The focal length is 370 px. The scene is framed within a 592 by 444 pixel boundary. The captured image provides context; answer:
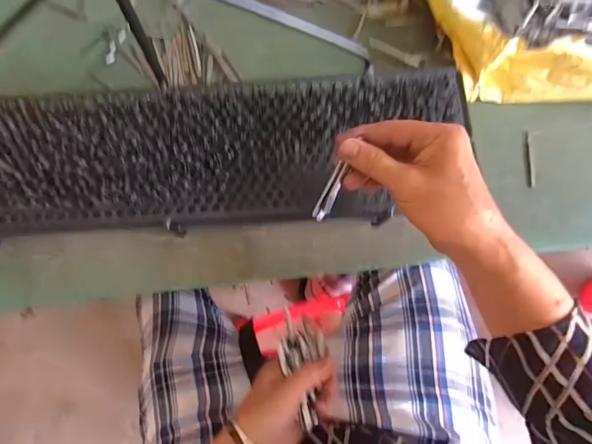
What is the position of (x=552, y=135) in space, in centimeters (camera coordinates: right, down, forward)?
(29.0, -9.9, 45.6)

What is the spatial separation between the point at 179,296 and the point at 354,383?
0.287m

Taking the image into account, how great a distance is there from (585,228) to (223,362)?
17.46 inches

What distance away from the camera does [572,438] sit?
0.274 metres

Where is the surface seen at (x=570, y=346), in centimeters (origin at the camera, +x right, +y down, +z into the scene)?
(17.7, 8.1, 26.0)

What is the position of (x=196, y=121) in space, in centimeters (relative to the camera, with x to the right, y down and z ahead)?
(-9.8, -9.8, 35.6)

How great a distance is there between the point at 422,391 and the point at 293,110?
1.086ft

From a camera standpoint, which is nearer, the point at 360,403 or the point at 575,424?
the point at 575,424

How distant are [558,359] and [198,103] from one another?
13.92 inches

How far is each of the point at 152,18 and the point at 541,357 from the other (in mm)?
531

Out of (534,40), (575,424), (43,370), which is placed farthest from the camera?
(43,370)

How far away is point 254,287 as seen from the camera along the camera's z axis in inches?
39.39

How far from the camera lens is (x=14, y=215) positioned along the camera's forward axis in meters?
0.346

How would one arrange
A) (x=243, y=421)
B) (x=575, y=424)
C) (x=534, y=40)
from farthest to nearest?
(x=534, y=40) > (x=243, y=421) > (x=575, y=424)

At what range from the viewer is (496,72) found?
44.8cm

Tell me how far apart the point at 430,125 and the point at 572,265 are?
1101 millimetres

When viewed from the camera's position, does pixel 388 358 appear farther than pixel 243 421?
Yes

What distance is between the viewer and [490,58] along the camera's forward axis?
0.406m

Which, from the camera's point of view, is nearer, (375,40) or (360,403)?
(360,403)

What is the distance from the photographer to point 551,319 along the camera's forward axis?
26.0 cm

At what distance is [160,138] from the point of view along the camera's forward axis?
35.3 centimetres

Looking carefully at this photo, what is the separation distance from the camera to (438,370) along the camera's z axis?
43.3 cm

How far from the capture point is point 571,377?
26.3 cm
